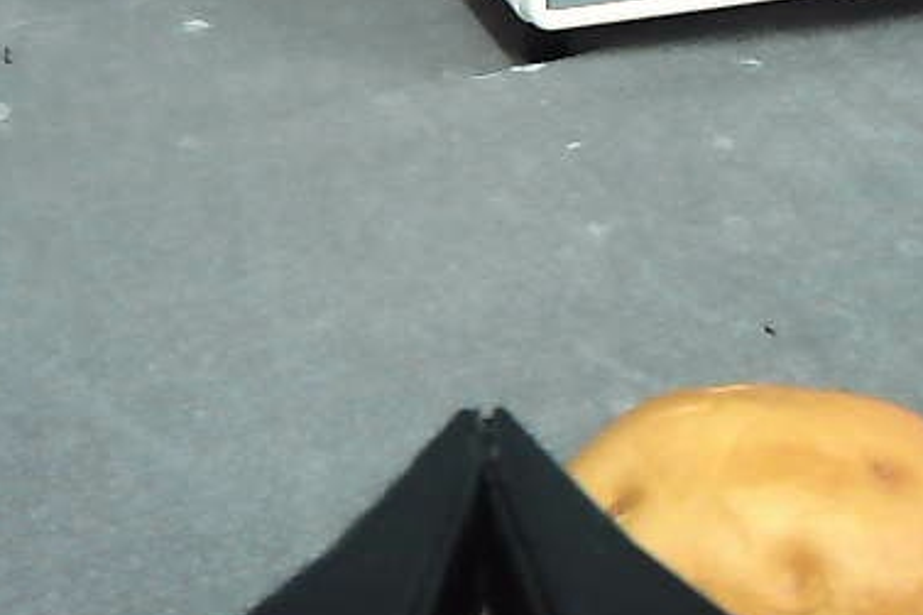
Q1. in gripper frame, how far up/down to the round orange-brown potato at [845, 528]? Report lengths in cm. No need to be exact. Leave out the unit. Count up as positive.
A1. -4

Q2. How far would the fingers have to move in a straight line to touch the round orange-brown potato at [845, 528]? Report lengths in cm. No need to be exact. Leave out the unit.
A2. 9

